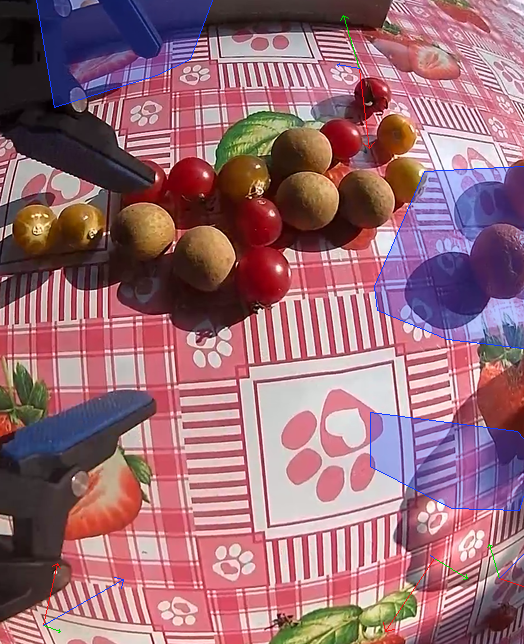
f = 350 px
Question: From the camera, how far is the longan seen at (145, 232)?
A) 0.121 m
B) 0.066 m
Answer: A

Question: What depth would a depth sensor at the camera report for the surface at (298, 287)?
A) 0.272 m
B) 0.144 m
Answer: B

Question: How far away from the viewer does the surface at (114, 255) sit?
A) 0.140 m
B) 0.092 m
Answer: A

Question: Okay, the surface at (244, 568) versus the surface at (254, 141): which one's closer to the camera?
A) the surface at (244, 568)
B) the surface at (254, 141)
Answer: A

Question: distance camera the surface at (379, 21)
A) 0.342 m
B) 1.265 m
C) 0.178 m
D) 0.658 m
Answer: C

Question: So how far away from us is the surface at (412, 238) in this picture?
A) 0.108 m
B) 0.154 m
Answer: B

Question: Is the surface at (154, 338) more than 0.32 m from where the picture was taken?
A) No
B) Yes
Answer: A

